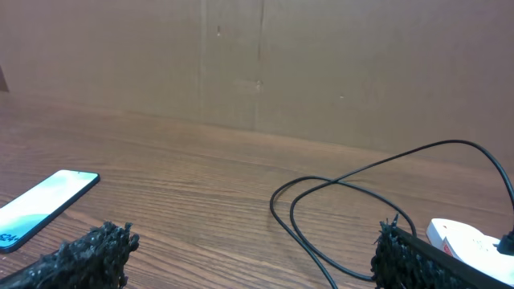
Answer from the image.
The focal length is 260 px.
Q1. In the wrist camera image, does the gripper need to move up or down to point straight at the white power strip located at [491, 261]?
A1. down

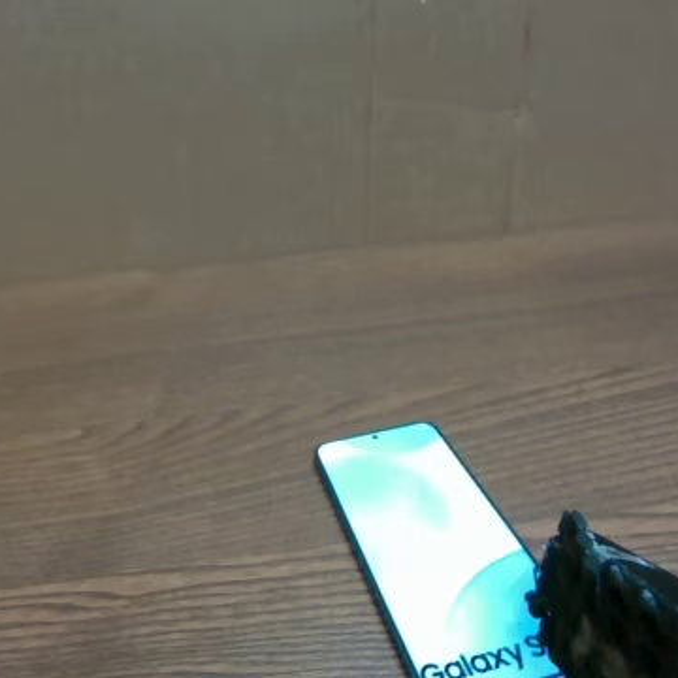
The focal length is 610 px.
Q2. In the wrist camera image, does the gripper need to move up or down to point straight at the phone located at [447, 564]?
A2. down

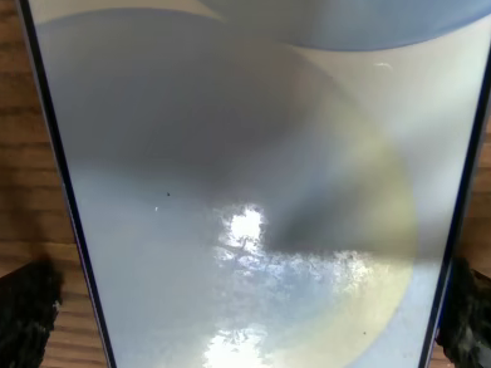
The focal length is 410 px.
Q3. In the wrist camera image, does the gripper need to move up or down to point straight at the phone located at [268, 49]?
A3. up

